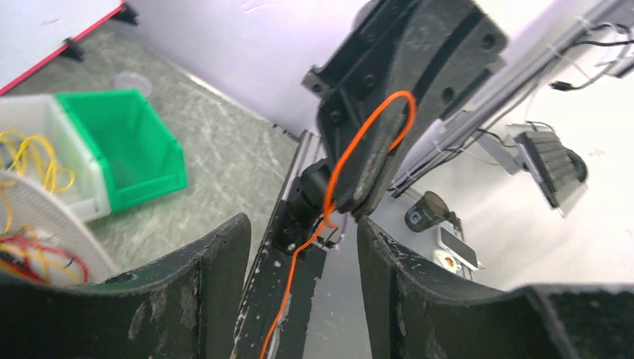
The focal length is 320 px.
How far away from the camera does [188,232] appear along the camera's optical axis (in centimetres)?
51.8

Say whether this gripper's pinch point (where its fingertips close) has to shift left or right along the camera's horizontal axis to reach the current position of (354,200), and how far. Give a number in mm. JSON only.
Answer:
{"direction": "right", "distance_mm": 23}

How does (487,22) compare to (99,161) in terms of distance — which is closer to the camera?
(487,22)

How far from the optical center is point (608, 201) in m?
0.978

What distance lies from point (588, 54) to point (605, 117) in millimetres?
269

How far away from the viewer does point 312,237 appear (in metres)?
0.626

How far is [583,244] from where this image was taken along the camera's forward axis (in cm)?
111.9

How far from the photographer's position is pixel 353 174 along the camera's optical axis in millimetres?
153

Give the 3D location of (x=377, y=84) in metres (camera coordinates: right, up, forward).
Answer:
(0.035, 0.055, 0.183)

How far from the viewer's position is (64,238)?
279 millimetres

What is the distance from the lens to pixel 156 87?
0.675 metres

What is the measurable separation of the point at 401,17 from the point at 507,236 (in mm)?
1266

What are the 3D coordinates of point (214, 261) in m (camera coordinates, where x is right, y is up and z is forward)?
(-0.030, -0.024, 0.096)

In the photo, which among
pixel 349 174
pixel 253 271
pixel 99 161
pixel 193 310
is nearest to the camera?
pixel 193 310

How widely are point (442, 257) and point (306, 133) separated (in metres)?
0.478

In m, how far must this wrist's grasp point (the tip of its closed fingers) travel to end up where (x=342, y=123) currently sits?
0.071

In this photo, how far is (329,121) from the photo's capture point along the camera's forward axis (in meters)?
0.196

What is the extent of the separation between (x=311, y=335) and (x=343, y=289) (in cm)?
11.9

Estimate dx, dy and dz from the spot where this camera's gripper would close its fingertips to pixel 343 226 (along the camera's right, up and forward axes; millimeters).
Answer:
(66, -83, 563)

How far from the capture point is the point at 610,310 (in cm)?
3.2

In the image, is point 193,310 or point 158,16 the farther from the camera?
point 158,16

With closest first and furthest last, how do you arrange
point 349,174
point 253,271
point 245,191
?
point 349,174 < point 253,271 < point 245,191

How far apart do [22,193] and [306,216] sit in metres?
0.416

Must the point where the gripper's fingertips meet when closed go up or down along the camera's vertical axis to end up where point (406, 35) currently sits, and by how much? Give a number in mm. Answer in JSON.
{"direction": "up", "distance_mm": 88}

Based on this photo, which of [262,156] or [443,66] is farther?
[262,156]

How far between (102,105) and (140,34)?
1.161 ft

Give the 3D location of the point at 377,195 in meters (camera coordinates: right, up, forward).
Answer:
(0.028, -0.007, 0.150)
